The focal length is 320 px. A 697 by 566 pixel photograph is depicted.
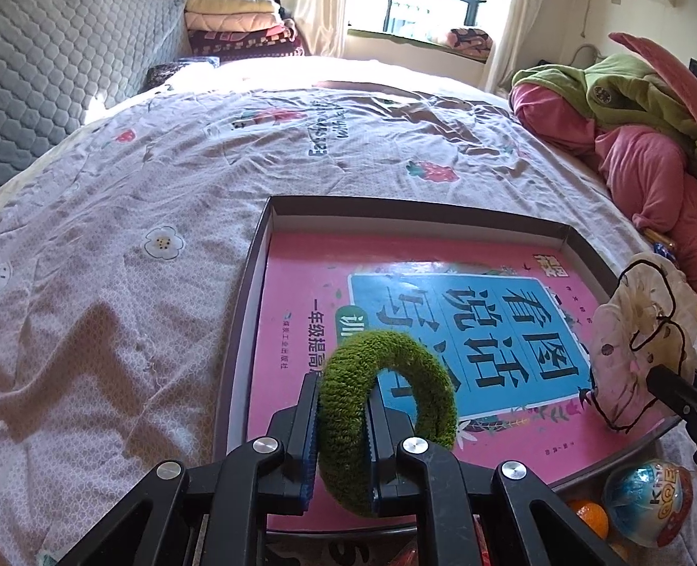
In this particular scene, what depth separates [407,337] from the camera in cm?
12.4

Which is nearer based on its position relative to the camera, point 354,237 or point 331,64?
point 354,237

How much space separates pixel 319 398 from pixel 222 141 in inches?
14.99

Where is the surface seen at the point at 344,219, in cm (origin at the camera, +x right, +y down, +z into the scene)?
(-0.4, -5.2, 25.8)

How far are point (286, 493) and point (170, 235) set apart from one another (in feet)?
0.736

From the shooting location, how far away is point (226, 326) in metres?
0.176

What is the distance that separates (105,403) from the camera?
13.3cm

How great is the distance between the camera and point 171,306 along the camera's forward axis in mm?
184

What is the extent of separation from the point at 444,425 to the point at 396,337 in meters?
0.046

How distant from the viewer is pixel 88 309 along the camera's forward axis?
149 mm

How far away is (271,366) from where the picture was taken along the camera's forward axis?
0.164 m

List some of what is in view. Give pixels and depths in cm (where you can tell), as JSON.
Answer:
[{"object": "round toy egg", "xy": [648, 500]}, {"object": "pink book", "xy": [401, 299], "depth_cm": 21.2}, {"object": "green fuzzy hair ring", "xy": [385, 417]}, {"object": "shallow dark box", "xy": [401, 209], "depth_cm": 26.1}, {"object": "lilac bedspread", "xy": [92, 257], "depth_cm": 19.2}]

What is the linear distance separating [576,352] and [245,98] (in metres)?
0.649

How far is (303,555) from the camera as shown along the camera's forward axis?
9.7 centimetres

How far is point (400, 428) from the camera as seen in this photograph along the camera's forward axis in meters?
0.085

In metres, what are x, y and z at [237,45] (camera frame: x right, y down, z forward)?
(-0.583, -1.284, 1.280)

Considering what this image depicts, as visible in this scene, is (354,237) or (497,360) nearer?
(497,360)

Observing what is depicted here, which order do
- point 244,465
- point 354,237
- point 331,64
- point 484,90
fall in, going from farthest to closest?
point 484,90 → point 331,64 → point 354,237 → point 244,465
